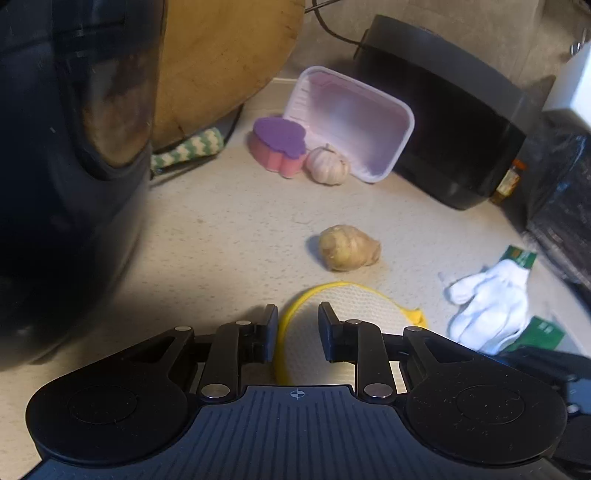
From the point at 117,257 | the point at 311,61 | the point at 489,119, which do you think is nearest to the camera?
the point at 117,257

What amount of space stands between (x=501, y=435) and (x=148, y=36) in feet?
0.484

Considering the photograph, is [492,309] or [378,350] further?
[492,309]

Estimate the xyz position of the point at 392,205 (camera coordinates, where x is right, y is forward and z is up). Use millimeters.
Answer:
(116, 330, 54)

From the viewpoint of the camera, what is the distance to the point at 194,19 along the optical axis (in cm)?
19.0

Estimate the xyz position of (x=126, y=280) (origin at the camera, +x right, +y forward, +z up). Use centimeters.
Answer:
(-11.7, 16.7, -2.1)

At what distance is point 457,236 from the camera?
0.335m

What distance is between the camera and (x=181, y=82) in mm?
221

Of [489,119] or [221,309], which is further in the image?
[489,119]

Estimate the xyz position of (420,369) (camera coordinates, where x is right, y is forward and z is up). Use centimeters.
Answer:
(3.6, 7.2, -3.6)

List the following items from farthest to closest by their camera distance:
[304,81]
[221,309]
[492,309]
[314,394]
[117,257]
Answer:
[304,81]
[492,309]
[221,309]
[117,257]
[314,394]

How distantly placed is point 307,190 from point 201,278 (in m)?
0.158

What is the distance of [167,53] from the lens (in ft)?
0.649

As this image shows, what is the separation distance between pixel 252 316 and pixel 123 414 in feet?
0.436

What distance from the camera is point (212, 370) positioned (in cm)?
7.2

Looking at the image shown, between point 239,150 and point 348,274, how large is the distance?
201 mm

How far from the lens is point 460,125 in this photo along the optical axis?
308 millimetres

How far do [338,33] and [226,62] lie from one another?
34.5 cm

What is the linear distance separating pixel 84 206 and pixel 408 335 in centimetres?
12.3

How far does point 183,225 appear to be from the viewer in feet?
0.707

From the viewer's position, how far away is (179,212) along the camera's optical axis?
0.735 feet

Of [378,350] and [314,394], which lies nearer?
[314,394]

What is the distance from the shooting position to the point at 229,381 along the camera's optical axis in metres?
0.067
